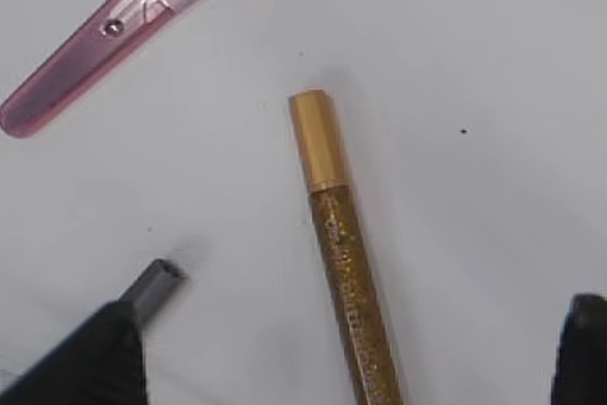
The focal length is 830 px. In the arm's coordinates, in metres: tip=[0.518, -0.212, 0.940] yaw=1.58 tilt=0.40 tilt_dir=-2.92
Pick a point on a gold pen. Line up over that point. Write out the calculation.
Gold pen: pixel (351, 282)
Where the gripper would land: (378, 209)
Error right in the image ≈ -0.007 m
Error up in the image ≈ -0.022 m
Image right, in the arm's axes = (cos(yaw), sin(yaw)) = (cos(1.58), sin(1.58)) = (-0.009, 1.000)
Image up, in the arm's axes = (-sin(yaw), cos(yaw)) = (-1.000, -0.009)
Move = error right × image right + error up × image up = -0.007 × (-0.009, 1.000) + (-0.022) × (-1.000, -0.009) = (0.022, -0.007) m
Goal = tip + move = (0.518, -0.212) + (0.022, -0.007) = (0.540, -0.219) m
Length of the move = √(0.022² + (-0.007)²) = 0.023 m
Lined up already (within 0.02 m)? 0.023 ≥ 0.02, so no
